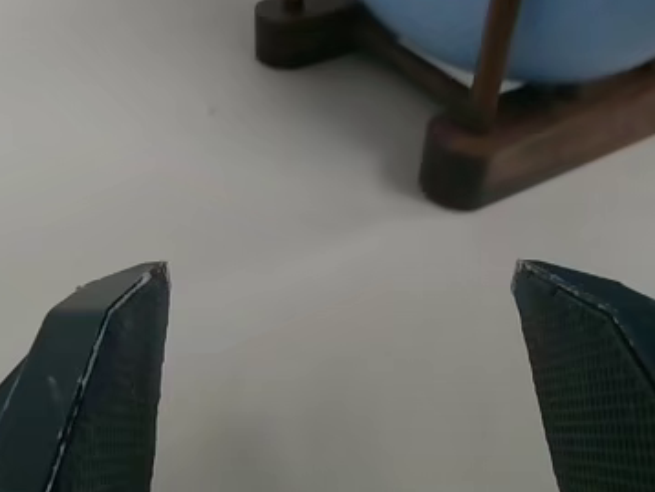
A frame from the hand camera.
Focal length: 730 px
pixel (441, 21) range from camera (millimetres): 215
far object pixel (0, 467) vs pixel (282, 53): pixel (282, 53)
pixel (527, 171) depth (millimetres): 217
pixel (57, 434) camera depth (millimetres): 62
pixel (271, 33) camera range (millimetres): 266
d(pixel (441, 21), pixel (0, 467)) (millimetres): 188
